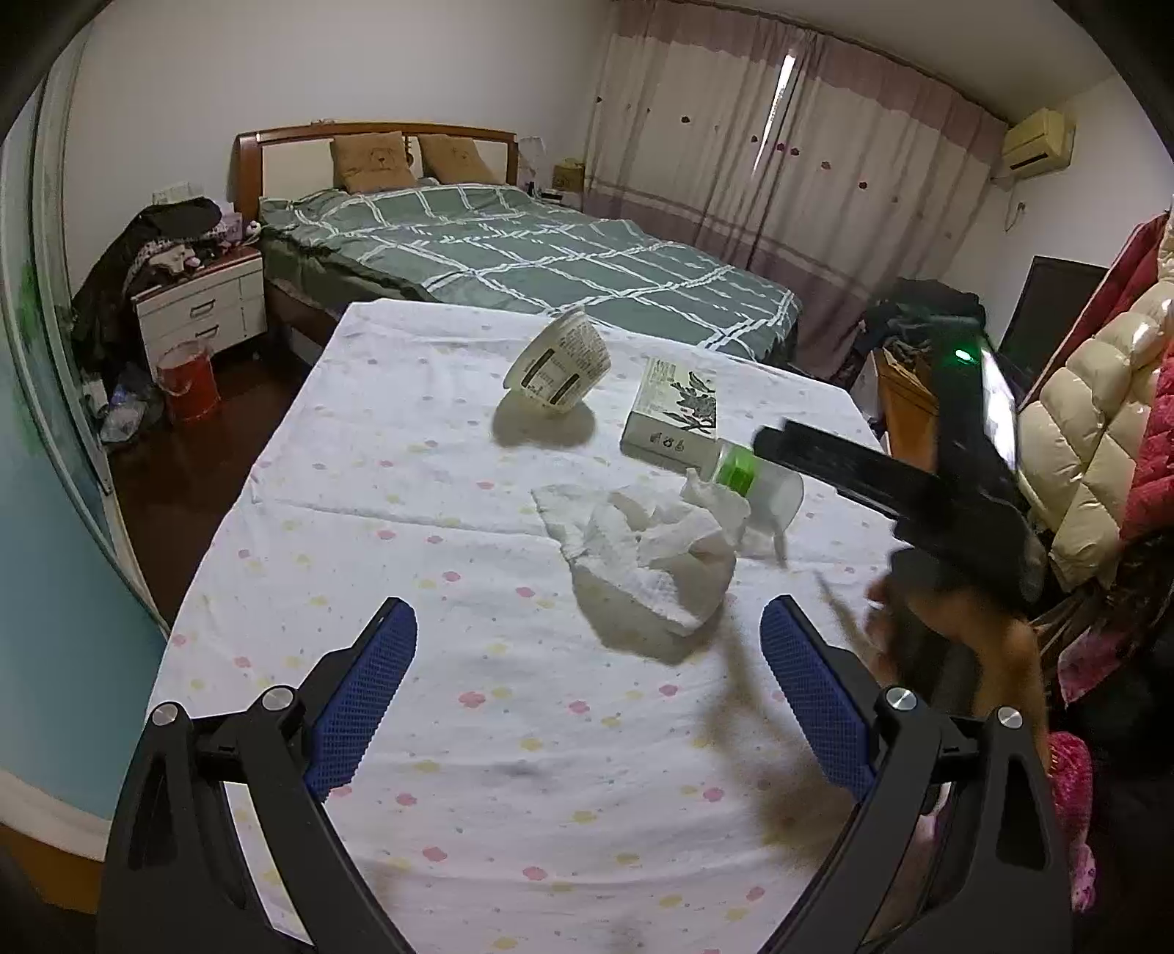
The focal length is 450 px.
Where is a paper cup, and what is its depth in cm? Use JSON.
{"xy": [558, 364], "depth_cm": 32.6}
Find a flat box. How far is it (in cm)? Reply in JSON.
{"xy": [672, 408], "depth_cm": 36.6}
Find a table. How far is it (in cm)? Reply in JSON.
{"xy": [382, 470], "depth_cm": 28.1}
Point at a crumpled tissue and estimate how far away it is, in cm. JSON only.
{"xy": [646, 551], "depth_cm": 24.9}
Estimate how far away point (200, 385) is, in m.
1.144
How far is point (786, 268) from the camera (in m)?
2.525
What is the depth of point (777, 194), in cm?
232.1
